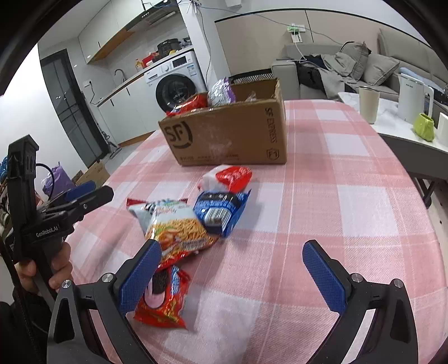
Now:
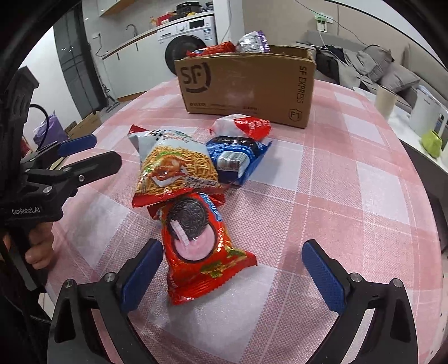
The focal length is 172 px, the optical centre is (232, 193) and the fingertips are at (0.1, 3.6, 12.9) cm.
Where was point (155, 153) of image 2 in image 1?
[152, 231]
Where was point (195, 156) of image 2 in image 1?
[184, 224]
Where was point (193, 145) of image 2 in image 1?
[181, 212]
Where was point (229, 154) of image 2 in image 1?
[213, 212]
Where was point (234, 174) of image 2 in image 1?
[219, 228]
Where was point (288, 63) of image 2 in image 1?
[254, 109]
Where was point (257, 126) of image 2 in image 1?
[236, 178]
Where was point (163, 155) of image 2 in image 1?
[159, 233]
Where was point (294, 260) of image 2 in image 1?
[276, 293]
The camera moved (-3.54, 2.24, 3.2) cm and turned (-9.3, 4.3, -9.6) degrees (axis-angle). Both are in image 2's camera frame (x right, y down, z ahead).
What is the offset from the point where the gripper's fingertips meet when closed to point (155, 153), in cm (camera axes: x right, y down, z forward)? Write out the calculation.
In image 1: (152, 231)
Lens distortion: too large to triangulate
Estimated depth ≈ 11.4 cm
Right of the camera ≈ -5.6 cm
Down from the camera ≈ -2.9 cm
Offset = (right, down, depth) - fingertips = (-5.6, -2.9, 11.4) - (0.1, 3.6, 12.9) = (-5.7, -6.5, -1.5) cm
Between the fingers? no
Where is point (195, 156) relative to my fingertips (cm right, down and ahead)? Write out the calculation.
In image 1: (184, 224)
Lens distortion: small
Corrected for the turn = (184, 224) rotated by (9.3, -4.3, 9.6) degrees = (168, 187)
Disparity in y = 187 - 156 = 31 px
Pixels from centre = 187 - 193 = -6 px
Depth = (focal length * move down - pixels from centre * move ahead) / disparity = (172 * 2.24 - (-6) * 3.2) / 31 = (385.28 - (-19.2)) / 31 = 404.48 / 31 = 13.0 cm
Right of the camera = (x - centre x) * depth / focal length = (195 - 232) * 13.0 / 172 = -2.8 cm
Down from the camera = (y - centre y) * depth / focal length = (156 - 193) * 13.0 / 172 = -2.8 cm
Offset = (right, down, depth) - fingertips = (-2.8, -2.8, 13.0) - (0.1, 3.6, 12.9) = (-2.9, -6.4, 0.1) cm
Between the fingers? no
